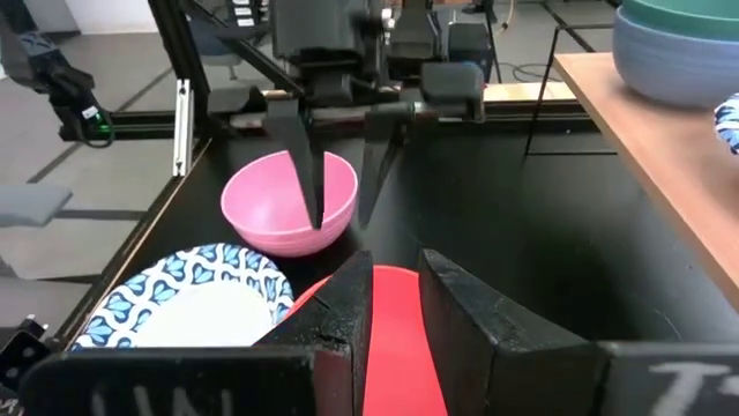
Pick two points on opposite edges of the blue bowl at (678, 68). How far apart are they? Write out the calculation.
Actual size: about 6.1 cm
Edge pixels: (662, 102), (681, 35)
Size in pixels = sqrt((681 - 662)^2 + (102 - 35)^2) = 70 px
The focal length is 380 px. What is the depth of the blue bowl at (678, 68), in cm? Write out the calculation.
Distance from the camera = focal length * actual size / size in pixels = 380 * 6.1 / 70 = 33.1 cm
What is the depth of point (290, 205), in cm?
47.8
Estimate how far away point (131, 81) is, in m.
3.162
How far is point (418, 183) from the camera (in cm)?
52.3
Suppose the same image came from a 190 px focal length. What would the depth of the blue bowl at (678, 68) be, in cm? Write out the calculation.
Distance from the camera = focal length * actual size / size in pixels = 190 * 6.1 / 70 = 16.6 cm
